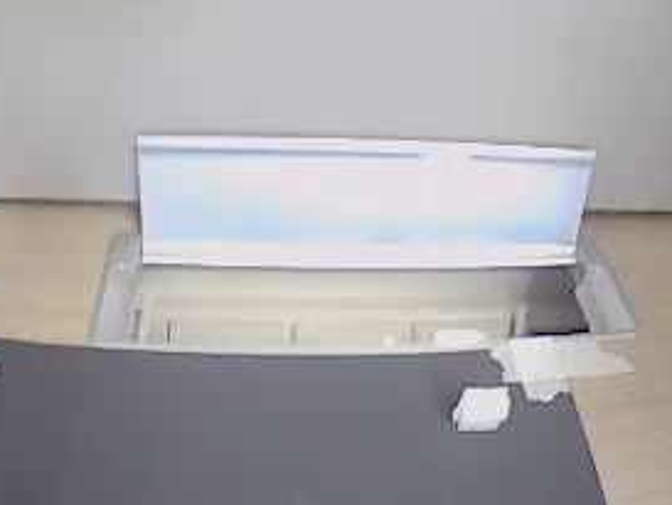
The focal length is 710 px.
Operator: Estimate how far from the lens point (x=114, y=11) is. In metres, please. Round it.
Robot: The camera is 0.38 m from point (x=114, y=11).
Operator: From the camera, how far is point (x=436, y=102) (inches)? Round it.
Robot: I'd estimate 17 in.
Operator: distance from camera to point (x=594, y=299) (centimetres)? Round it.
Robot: 46 cm from the camera.
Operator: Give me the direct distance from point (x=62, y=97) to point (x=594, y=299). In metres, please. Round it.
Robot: Around 0.39 m.
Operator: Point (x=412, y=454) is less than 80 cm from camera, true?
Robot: Yes
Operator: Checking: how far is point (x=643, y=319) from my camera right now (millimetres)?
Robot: 436 mm, roughly.
